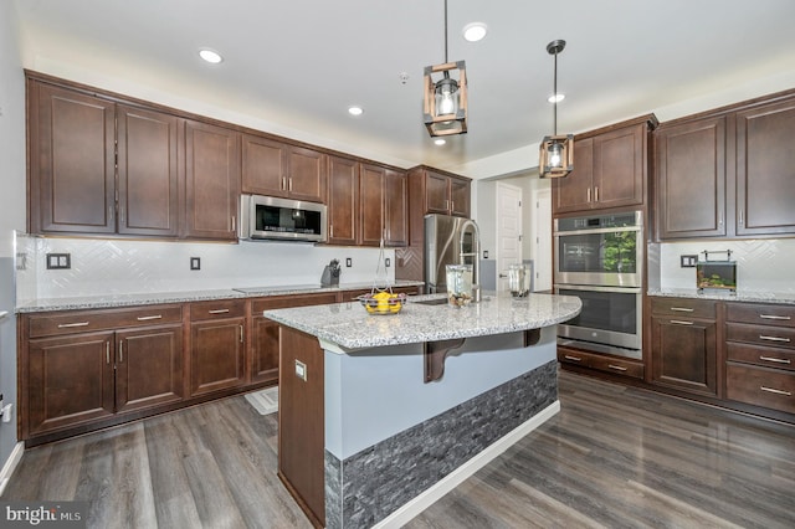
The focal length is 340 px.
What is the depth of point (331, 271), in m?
3.898
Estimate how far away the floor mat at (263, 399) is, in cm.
291.7
